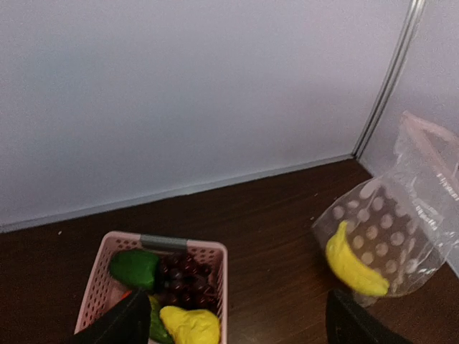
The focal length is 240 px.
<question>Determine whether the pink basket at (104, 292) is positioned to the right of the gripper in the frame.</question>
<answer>No</answer>
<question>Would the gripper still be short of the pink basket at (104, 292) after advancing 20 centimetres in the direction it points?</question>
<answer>No</answer>
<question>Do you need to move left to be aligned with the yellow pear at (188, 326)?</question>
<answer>Yes</answer>
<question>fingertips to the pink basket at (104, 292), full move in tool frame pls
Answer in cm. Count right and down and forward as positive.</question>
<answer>(-21.6, 21.3, 15.4)</answer>
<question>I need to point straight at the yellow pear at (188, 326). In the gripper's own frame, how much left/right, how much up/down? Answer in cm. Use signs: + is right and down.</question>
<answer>(-6.2, 19.5)</answer>
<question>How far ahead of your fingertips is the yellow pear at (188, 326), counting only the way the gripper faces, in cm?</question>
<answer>10.2</answer>
